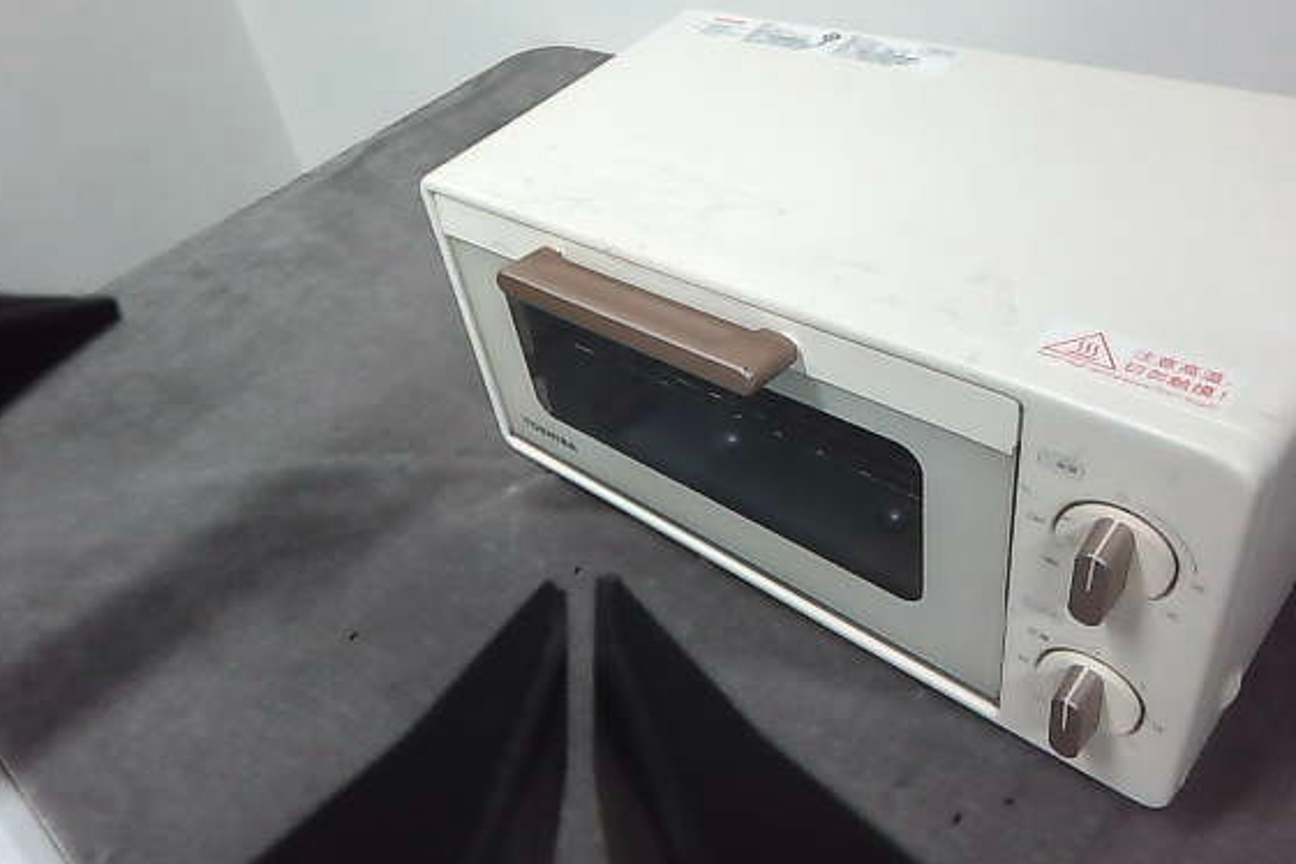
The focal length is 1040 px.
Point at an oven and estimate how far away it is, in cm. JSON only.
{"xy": [855, 354], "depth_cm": 35.4}
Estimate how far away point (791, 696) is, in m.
0.47
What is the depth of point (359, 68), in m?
1.42
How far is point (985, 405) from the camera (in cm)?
32.6
